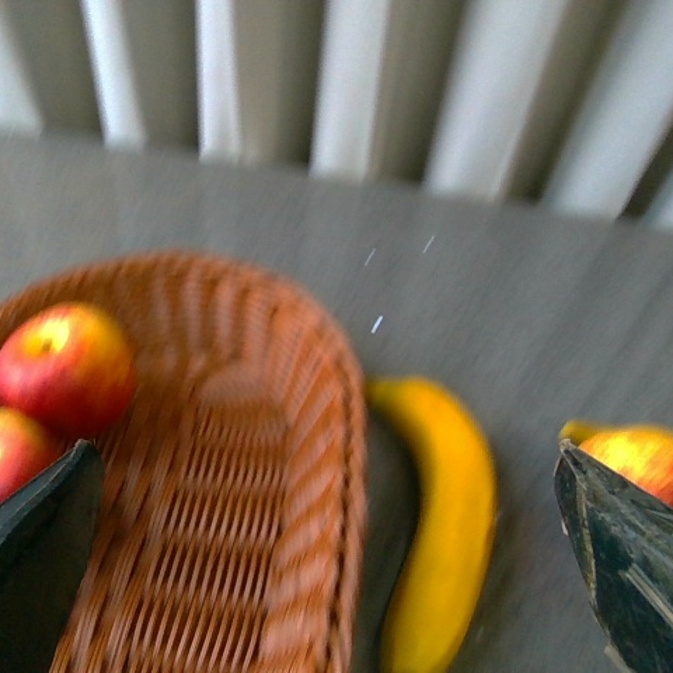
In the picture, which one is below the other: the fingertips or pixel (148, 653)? Pixel (148, 653)
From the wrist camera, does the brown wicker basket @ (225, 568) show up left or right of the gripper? Left
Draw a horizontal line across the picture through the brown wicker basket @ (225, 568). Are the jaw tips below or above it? Above
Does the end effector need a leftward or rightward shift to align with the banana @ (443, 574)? Right
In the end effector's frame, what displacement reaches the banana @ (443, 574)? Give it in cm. 7.4 cm right; 16.0 cm down; 9.9 cm forward
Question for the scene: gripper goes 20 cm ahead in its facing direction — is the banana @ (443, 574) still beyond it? No
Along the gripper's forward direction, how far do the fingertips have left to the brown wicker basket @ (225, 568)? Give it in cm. 11.2 cm
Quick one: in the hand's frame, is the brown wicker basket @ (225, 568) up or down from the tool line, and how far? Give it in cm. 17.1 cm down
